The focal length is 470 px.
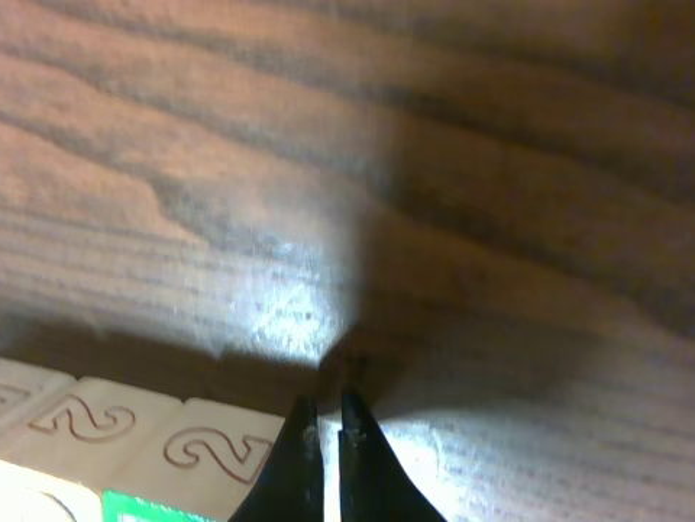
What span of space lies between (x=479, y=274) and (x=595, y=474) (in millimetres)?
45

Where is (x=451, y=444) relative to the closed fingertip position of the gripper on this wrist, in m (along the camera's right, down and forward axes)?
(0.028, 0.003, 0.002)

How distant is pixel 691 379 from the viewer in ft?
0.275

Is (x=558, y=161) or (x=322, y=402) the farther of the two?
(x=322, y=402)

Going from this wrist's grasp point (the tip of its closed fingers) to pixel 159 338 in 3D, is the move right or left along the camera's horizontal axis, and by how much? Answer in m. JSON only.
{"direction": "left", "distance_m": 0.036}

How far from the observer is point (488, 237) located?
8.4 centimetres

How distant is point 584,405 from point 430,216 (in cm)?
4.5

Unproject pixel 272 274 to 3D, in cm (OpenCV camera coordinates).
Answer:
(-1.5, 0.3, 9.5)

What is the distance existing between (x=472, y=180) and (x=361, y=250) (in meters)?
0.023

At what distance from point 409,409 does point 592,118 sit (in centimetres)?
6.2

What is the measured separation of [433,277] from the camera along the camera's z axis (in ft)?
0.289

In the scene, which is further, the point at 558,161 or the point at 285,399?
the point at 285,399

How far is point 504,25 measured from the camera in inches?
2.95

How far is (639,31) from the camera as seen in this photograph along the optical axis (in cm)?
7.2

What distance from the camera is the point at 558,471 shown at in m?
0.094

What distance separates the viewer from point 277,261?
0.094 m

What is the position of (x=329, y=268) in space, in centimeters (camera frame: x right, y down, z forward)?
(-0.4, 0.2, 9.2)

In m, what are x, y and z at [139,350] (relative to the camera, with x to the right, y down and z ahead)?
(-0.049, 0.021, 0.107)

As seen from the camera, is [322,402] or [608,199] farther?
[322,402]

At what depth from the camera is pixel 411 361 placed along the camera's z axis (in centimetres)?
9.4

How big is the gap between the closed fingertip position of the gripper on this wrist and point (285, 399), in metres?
0.011

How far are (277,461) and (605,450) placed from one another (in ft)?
0.206

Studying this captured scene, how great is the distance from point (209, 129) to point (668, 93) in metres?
0.077

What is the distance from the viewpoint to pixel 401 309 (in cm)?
9.1
